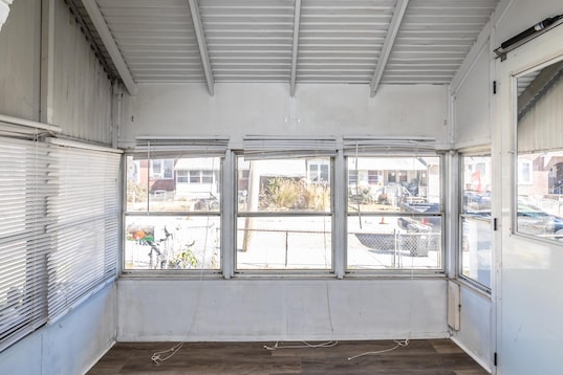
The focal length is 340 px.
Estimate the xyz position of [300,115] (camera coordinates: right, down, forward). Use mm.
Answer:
(186, -719, 3427)

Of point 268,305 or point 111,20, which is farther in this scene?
point 268,305

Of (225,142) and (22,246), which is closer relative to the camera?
(22,246)

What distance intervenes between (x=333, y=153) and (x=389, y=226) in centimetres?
96

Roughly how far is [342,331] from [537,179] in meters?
2.13

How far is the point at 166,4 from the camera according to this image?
262 centimetres

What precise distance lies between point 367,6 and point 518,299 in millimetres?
2462

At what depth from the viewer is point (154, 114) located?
3379mm

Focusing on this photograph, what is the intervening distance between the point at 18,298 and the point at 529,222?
3.43 meters

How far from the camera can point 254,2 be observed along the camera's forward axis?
2.63m

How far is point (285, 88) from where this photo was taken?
135 inches

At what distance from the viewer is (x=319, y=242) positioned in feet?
11.6

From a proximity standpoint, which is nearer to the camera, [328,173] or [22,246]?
[22,246]

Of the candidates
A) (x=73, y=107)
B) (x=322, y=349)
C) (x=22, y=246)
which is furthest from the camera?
(x=322, y=349)

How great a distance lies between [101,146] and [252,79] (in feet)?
5.04

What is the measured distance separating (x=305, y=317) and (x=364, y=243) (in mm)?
954

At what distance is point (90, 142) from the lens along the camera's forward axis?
296 cm

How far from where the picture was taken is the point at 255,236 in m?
3.52

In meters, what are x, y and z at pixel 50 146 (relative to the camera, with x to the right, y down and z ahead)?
(-1.57, -0.28, 2.30)

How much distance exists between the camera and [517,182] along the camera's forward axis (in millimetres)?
2586

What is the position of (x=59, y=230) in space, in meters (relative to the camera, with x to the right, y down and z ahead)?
(-1.59, 0.31, 2.41)

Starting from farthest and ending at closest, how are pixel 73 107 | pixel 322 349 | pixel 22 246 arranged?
pixel 322 349 > pixel 73 107 > pixel 22 246

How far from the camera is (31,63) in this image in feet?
7.32
